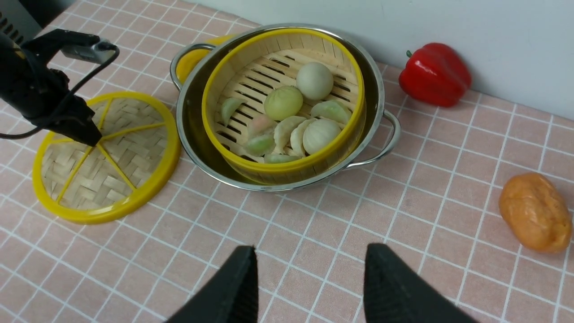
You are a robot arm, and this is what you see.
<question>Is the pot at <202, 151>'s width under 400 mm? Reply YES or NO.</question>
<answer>YES</answer>
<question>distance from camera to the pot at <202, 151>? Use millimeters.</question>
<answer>The pot at <202, 151> is at a depth of 538 mm.</answer>
